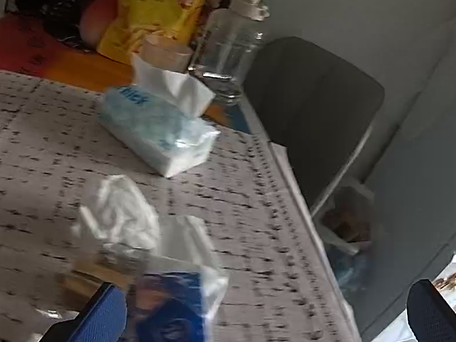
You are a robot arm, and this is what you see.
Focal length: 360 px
(1) How wide is the tissue pack at (170, 140), for grasping purposes?
(a) 7.7 centimetres
(b) 15.3 centimetres
(c) 3.9 centimetres
(d) 1.9 centimetres
Solution: a
(2) please estimate depth for the tissue pack at (170, 140)
(a) 21.7 centimetres
(b) 6.0 centimetres
(c) 11.4 centimetres
(d) 41.1 centimetres
Solution: d
